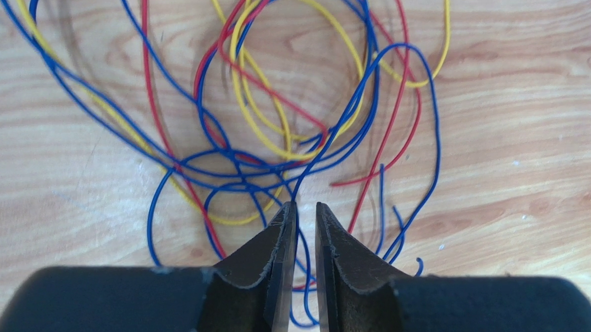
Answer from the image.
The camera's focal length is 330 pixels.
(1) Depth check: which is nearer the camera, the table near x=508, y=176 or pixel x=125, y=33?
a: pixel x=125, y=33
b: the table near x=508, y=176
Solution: a
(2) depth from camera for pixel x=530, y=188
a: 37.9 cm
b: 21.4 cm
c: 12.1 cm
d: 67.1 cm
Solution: b
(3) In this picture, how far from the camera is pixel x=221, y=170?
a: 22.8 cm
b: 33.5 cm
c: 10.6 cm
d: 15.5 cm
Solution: d
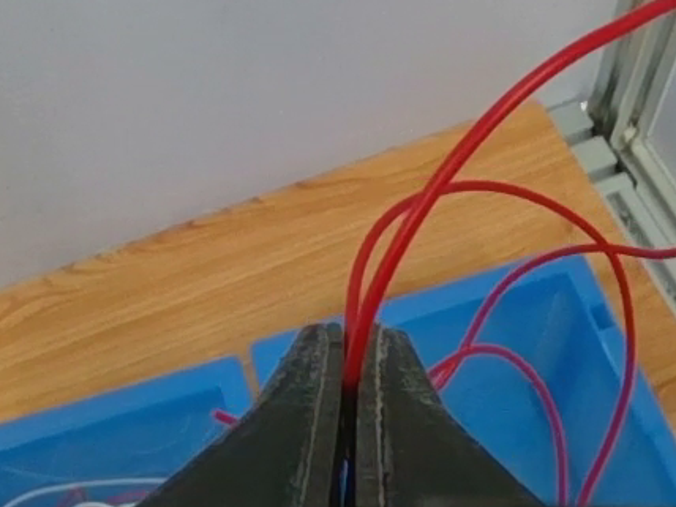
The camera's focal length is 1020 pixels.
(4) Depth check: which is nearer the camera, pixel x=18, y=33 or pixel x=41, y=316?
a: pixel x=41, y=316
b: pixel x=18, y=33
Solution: b
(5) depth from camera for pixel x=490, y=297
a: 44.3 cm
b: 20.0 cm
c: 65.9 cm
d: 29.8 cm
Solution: a
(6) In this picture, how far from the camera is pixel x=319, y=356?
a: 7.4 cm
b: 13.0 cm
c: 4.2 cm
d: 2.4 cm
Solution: b
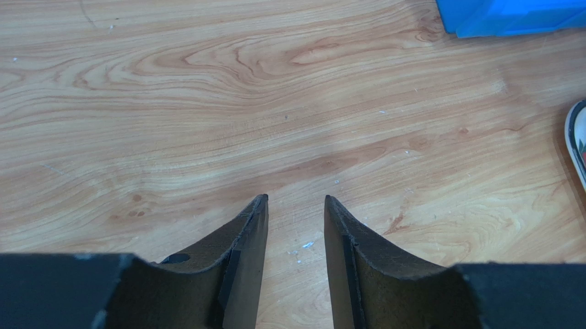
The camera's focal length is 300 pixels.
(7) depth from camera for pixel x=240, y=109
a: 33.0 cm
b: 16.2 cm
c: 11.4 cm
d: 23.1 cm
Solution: d
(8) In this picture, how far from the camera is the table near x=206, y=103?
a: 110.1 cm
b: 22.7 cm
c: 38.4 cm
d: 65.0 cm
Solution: b
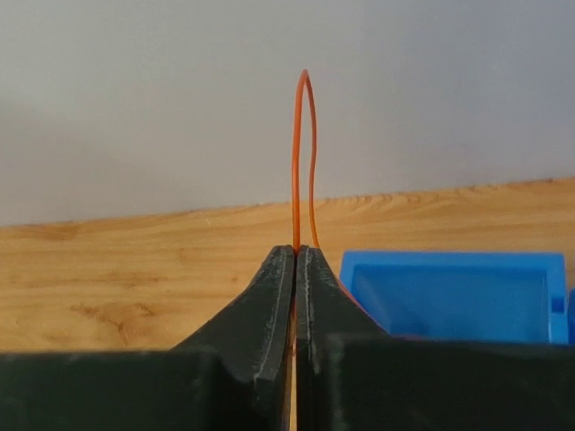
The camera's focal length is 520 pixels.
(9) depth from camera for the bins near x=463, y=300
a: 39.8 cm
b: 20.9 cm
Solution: a
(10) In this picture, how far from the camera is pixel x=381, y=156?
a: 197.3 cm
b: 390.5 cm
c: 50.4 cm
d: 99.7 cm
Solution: c
